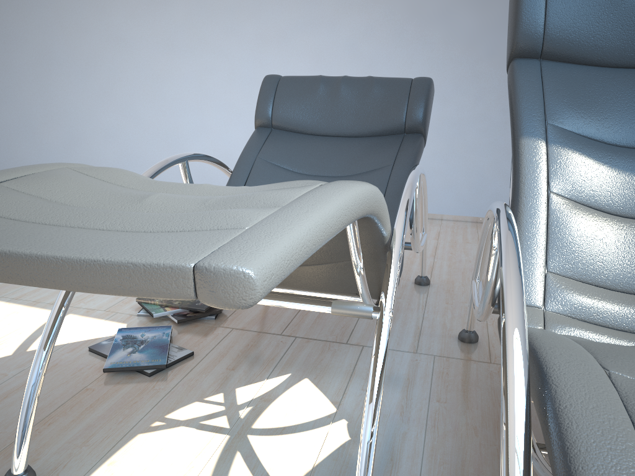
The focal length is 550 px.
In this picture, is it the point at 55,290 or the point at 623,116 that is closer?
the point at 623,116

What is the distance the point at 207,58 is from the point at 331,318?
2.82 m

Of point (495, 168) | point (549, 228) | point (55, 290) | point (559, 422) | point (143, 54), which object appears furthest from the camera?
point (143, 54)

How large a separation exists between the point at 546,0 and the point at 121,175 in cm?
120

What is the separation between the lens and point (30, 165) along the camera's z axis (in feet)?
3.50

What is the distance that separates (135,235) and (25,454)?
0.81m

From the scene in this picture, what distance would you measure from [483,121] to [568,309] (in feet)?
9.48

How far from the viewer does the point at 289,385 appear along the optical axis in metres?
1.69

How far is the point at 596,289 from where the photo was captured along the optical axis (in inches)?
48.9

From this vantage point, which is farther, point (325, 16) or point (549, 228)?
point (325, 16)

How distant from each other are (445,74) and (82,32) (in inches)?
115

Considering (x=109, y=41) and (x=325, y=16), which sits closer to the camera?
(x=325, y=16)

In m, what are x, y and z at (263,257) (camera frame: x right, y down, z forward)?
(-0.06, 0.02, 0.60)

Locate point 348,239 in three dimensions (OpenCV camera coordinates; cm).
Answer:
(6, 0, 104)

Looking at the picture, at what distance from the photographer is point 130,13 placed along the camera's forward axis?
4330 millimetres

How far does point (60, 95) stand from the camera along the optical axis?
15.3 ft

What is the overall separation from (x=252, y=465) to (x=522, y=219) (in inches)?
34.4

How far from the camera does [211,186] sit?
1081 mm

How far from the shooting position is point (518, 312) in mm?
724

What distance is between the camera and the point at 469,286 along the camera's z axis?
264 cm

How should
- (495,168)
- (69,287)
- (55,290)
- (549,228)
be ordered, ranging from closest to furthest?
(69,287) < (549,228) < (55,290) < (495,168)

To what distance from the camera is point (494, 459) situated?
1.36 m

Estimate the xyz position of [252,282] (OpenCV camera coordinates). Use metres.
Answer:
(-0.07, 0.05, 0.57)
